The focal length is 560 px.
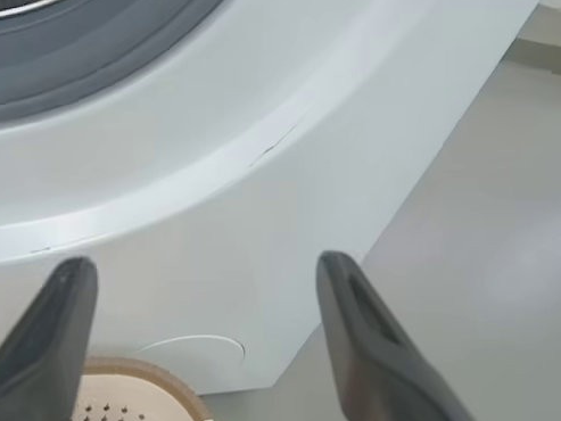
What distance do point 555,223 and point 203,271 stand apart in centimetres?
81.0

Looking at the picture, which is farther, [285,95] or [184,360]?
[184,360]

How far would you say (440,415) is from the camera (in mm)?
69

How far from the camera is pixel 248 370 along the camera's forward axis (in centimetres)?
49.0

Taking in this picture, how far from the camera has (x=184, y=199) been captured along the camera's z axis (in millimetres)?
307

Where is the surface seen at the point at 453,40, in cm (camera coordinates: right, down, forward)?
(8.5, -8.3, 28.2)

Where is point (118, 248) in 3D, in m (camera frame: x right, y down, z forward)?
(-0.093, 0.023, 0.316)

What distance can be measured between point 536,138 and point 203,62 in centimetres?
108.5

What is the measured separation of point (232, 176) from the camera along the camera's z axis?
0.304m

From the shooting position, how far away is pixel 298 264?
0.389 meters

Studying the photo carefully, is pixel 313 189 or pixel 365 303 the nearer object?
pixel 365 303

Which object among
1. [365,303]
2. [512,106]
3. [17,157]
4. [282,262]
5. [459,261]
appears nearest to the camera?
[365,303]

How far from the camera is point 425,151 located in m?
0.339

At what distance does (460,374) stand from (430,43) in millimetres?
495

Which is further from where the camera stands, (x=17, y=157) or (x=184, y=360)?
(x=184, y=360)

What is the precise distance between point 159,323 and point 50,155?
160mm

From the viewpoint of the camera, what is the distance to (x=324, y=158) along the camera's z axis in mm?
316

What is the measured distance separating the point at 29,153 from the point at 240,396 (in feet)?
1.179

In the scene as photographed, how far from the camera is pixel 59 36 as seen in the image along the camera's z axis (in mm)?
244

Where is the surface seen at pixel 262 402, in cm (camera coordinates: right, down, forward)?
(-1.8, 19.2, 55.2)

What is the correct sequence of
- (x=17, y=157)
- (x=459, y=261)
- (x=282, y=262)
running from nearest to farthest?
(x=17, y=157), (x=282, y=262), (x=459, y=261)

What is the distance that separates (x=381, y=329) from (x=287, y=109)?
8.73 inches

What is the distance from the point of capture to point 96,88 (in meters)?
0.259
